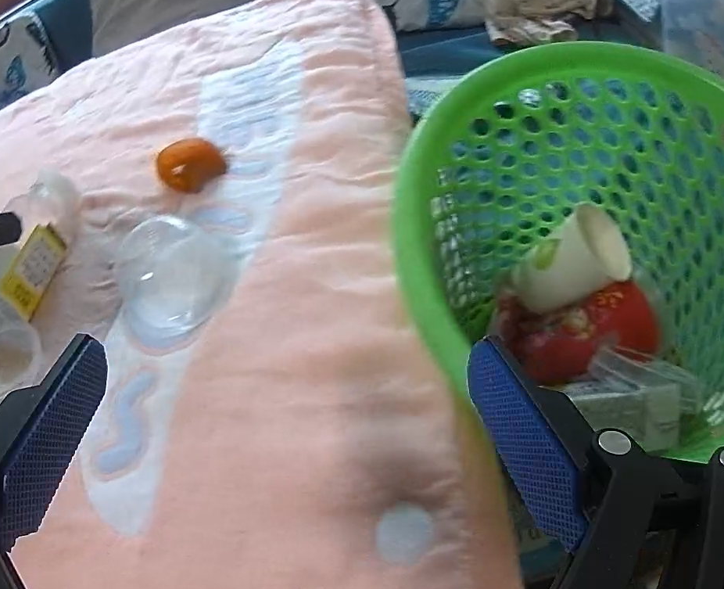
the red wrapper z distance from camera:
33.3 centimeters.
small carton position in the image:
<632, 404>
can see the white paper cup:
Yes.
